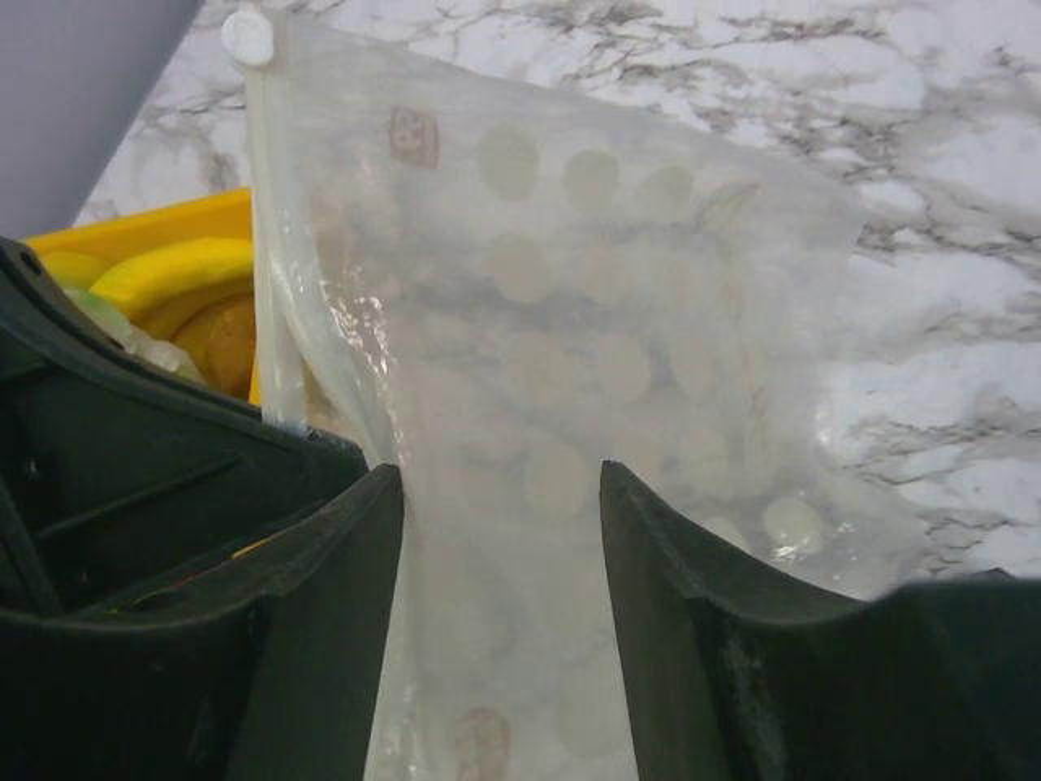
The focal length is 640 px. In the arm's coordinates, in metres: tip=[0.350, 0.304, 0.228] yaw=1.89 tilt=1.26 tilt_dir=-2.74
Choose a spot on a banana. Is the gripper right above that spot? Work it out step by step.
Banana: at (153, 277)
Spot straight below the gripper: (620, 570)
Error right in the image ≈ -0.274 m
Error up in the image ≈ 0.183 m
Image right, in the arm's axes = (cos(yaw), sin(yaw)) = (cos(1.89), sin(1.89)) = (-0.314, 0.949)
Image up, in the arm's axes = (-sin(yaw), cos(yaw)) = (-0.949, -0.314)
Move = error right × image right + error up × image up = -0.274 × (-0.314, 0.949) + 0.183 × (-0.949, -0.314) = (-0.088, -0.317) m
Goal = tip + move = (0.350, 0.304) + (-0.088, -0.317) = (0.262, -0.013) m
Length of the move = √((-0.088)² + (-0.317)²) = 0.329 m
Lined up (within 0.02 m)? 0.329 ≥ 0.02, so no
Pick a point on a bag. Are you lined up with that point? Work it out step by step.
Bag: at (532, 283)
Spot straight below the gripper: (620, 570)
Error right in the image ≈ -0.042 m
Error up in the image ≈ 0.174 m
Image right, in the arm's axes = (cos(yaw), sin(yaw)) = (cos(1.89), sin(1.89)) = (-0.314, 0.949)
Image up, in the arm's axes = (-sin(yaw), cos(yaw)) = (-0.949, -0.314)
Move = error right × image right + error up × image up = -0.042 × (-0.314, 0.949) + 0.174 × (-0.949, -0.314) = (-0.152, -0.094) m
Goal = tip + move = (0.350, 0.304) + (-0.152, -0.094) = (0.198, 0.210) m
Length of the move = √((-0.152)² + (-0.094)²) = 0.179 m
Lined up (within 0.02 m)? 0.179 ≥ 0.02, so no
